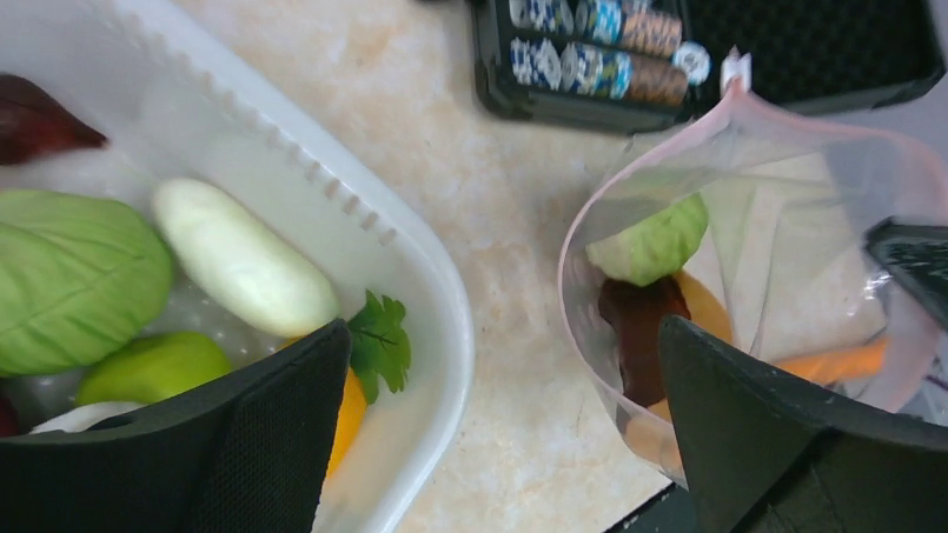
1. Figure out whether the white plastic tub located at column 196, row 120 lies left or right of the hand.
left
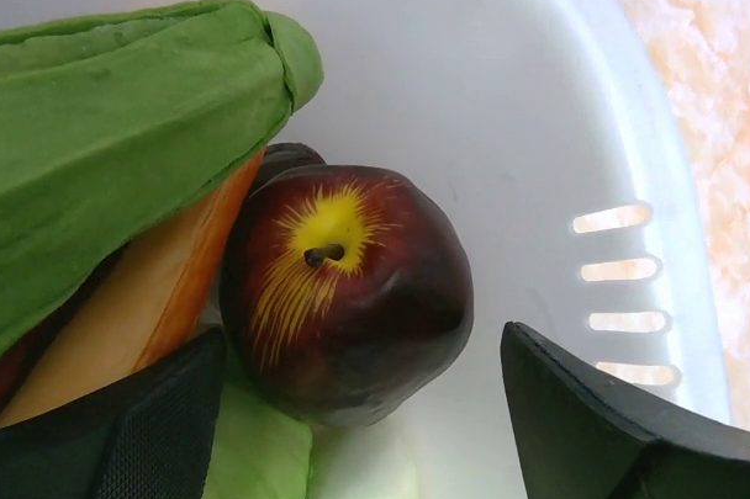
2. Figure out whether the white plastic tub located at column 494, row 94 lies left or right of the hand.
right
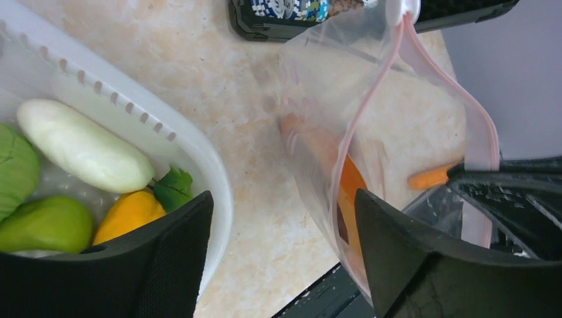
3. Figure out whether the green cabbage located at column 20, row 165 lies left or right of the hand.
left
